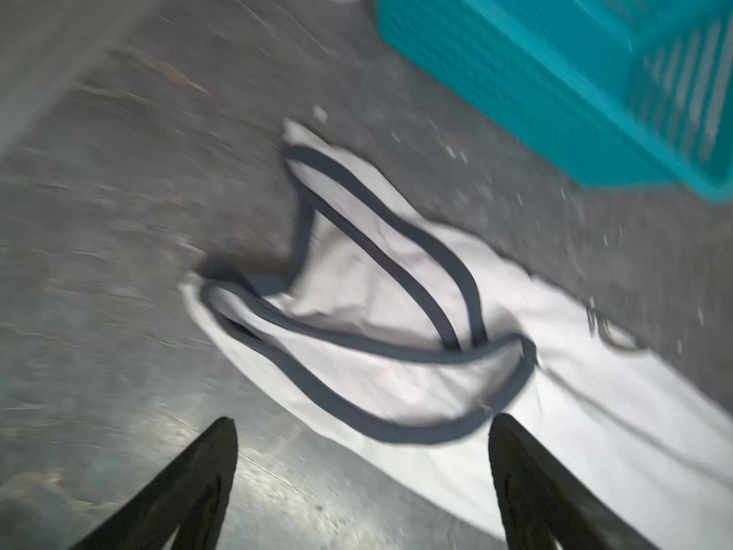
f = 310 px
Query: Report the depth value at pixel column 447, row 287. (in centimeters) Round it. Write numbers in words.
Result: twenty-nine centimetres
Query: Pixel column 572, row 46 is how far from the camera in centimeters? Round it. Write numbers in words.
Result: thirty-four centimetres
Query: Which one is closer up, pixel column 420, row 368 or pixel column 211, row 418?
Result: pixel column 211, row 418
Query: How far does the camera sit from pixel column 254, row 517 in centimeters? Round it. Write numbers in words.
Result: twenty-three centimetres
Query: How far away does pixel column 362, row 507 sit from the point where this was shot in centimeters? Round it. Write numbers in words.
Result: twenty-five centimetres
Query: distance camera pixel column 275, row 41
(in centimeters) Round it. Write numbers in words.
Result: twenty-six centimetres
